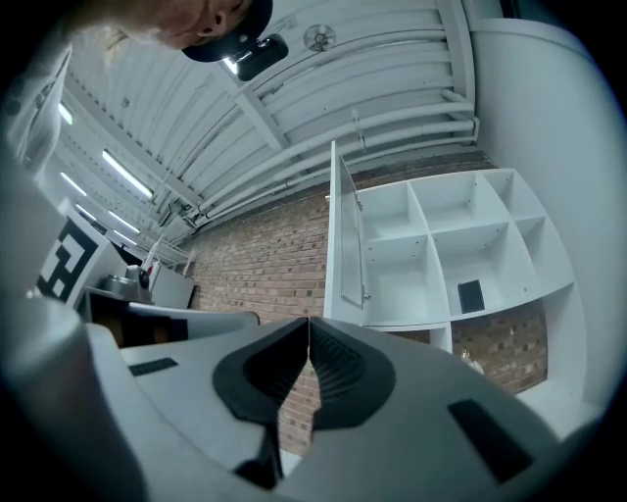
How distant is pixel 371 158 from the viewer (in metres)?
1.122

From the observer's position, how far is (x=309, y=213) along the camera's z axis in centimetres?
131.0

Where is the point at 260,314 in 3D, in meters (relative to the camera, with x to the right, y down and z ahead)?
(-0.398, 0.501, 1.017)

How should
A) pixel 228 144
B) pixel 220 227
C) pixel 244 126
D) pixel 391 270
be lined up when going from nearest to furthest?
pixel 391 270, pixel 244 126, pixel 228 144, pixel 220 227

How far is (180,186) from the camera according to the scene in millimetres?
1891

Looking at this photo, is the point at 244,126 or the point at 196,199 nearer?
the point at 244,126

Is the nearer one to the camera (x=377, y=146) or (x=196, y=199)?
(x=377, y=146)

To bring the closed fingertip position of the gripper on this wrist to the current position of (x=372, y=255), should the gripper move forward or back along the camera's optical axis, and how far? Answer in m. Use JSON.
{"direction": "forward", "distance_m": 0.556}

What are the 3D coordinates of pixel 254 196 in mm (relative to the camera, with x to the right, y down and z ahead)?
(-706, -608, 1650)

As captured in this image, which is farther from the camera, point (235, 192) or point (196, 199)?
point (196, 199)

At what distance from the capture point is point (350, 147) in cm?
105.4

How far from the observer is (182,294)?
142.3 cm

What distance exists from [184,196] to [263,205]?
62.83 inches

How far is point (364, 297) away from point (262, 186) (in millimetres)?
1501

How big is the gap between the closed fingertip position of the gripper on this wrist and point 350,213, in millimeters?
434

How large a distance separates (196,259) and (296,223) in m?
1.958

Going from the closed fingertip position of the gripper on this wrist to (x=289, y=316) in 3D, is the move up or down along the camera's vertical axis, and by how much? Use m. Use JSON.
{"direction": "down", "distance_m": 0.398}

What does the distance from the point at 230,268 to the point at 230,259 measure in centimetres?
12.8

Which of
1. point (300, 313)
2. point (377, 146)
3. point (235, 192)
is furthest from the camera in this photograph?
point (235, 192)

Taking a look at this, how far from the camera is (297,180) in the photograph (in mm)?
1399

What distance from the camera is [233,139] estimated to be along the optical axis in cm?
136.7

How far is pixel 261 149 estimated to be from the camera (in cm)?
148.9

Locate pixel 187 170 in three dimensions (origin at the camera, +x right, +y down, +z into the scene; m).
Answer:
(-1.921, -1.182, 1.703)

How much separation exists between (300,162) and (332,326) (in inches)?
56.39

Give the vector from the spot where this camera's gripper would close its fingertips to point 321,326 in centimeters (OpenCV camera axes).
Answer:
(1.3, 0.1, -1.3)

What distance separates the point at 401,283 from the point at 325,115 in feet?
5.079

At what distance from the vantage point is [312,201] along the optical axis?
54.20 inches
